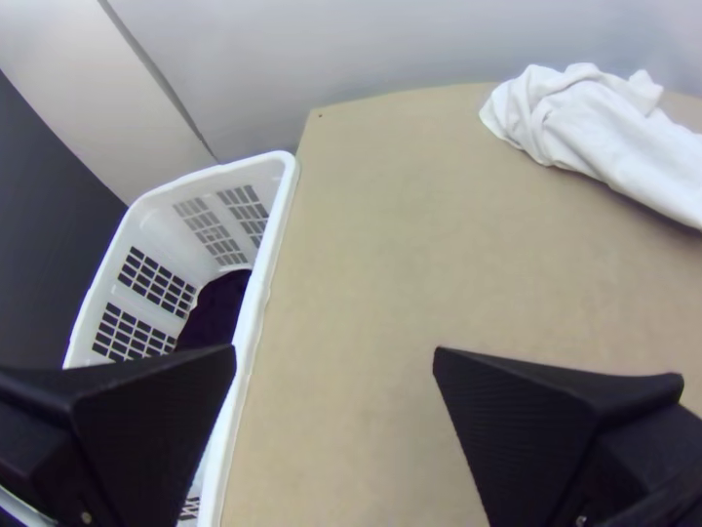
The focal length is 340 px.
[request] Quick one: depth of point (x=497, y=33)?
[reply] approximately 46.3 cm
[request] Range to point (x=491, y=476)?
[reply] approximately 7.0 cm
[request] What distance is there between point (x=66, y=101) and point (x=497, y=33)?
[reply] approximately 114.8 cm
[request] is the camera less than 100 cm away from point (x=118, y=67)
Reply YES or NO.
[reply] YES
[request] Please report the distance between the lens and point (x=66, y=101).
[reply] approximately 65.7 cm
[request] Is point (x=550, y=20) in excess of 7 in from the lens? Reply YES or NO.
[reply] YES
